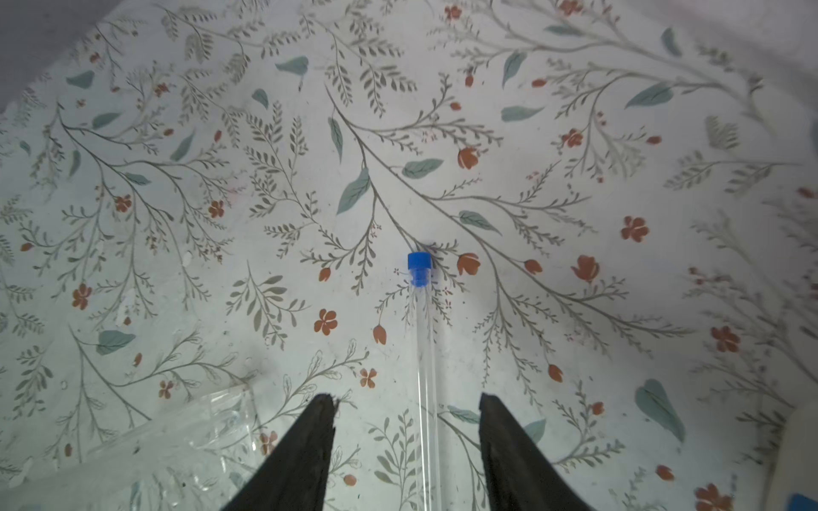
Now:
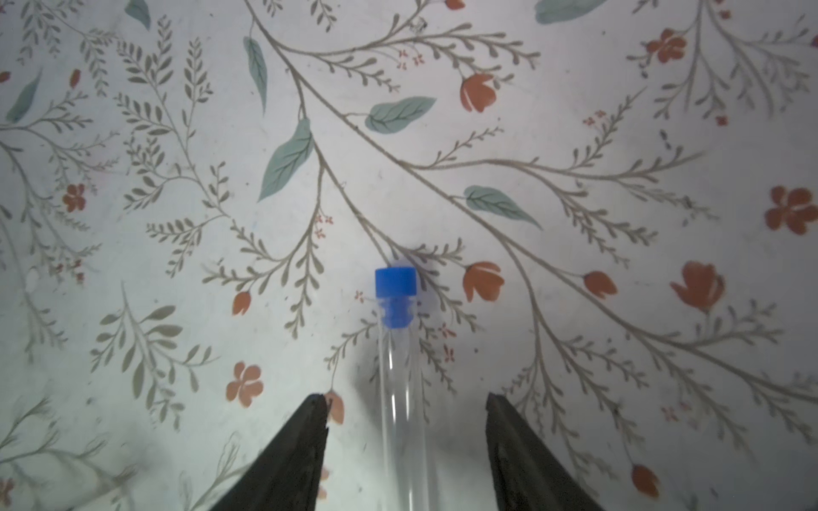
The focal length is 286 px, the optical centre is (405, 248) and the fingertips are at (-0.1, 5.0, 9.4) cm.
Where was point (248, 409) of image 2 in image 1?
[327, 336]
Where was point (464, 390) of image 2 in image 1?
[456, 324]
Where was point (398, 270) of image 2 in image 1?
[421, 254]
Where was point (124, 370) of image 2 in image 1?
[248, 314]
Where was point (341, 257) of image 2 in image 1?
[386, 248]
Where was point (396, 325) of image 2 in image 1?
[419, 285]
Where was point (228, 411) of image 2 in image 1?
[315, 337]
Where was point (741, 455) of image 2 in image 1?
[605, 358]
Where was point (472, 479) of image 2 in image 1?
[460, 374]
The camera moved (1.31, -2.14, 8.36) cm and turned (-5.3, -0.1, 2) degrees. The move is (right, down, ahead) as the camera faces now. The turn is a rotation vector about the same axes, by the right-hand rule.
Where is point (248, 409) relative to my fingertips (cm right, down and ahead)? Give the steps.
In image 1: (327, 336)
Lens distortion: small
Corrected for the turn = (327, 336) rotated by (5.3, 0.1, -2) degrees = (332, 310)
Parallax in y = 310 - 409 = -99 px
Pixels from centre = 310 - 248 = 62 px
Depth = (focal length × move down - pixels from centre × move ahead) / parallax = (286 × (-2.14) - 62 × 8.36) / (-99) = (-612.04 - 518.32) / (-99) = -1130.36 / (-99) = 11.4 cm
Right of the camera ≈ -6.3 cm
Down from the camera ≈ 6.0 cm
Offset = (right, down, depth) - fingertips = (-6.3, 6.0, 11.4) - (-0.1, 5.0, 9.4) = (-6.2, 1.0, 2.0) cm
Would the fingertips close on that exact spot? no
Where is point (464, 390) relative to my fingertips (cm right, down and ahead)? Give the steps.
In image 1: (456, 324)
Lens distortion: small
Corrected for the turn = (456, 324) rotated by (5.3, 0.1, -2) degrees = (458, 295)
Parallax in y = 295 - 390 = -95 px
Pixels from centre = 295 - 248 = 47 px
Depth = (focal length × move down - pixels from centre × move ahead) / parallax = (286 × (-2.14) - 47 × 8.36) / (-95) = (-612.04 - 392.92) / (-95) = -1004.96 / (-95) = 10.6 cm
Right of the camera ≈ 2.1 cm
Down from the camera ≈ 4.9 cm
Offset = (right, down, depth) - fingertips = (2.1, 4.9, 10.6) - (-0.1, 5.0, 9.4) = (2.2, -0.1, 1.2) cm
Would the fingertips close on that exact spot? maybe
